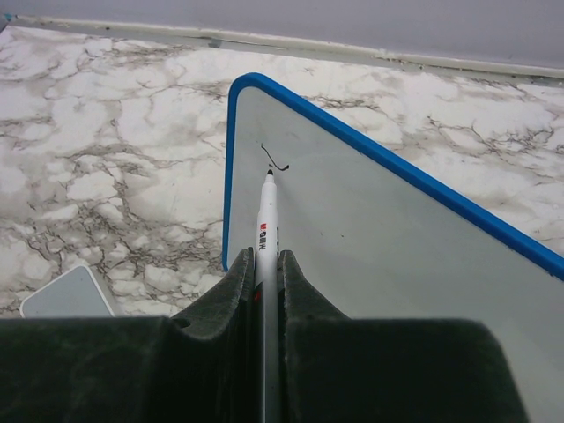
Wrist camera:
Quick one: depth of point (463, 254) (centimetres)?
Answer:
14.3 centimetres.
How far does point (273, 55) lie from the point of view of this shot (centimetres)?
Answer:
48.7 centimetres.
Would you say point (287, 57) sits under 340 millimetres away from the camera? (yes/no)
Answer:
No.
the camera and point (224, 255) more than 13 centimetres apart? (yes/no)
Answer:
Yes.
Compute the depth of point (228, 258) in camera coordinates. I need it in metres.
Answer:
0.303 metres.
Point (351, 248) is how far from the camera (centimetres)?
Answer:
18.8 centimetres.
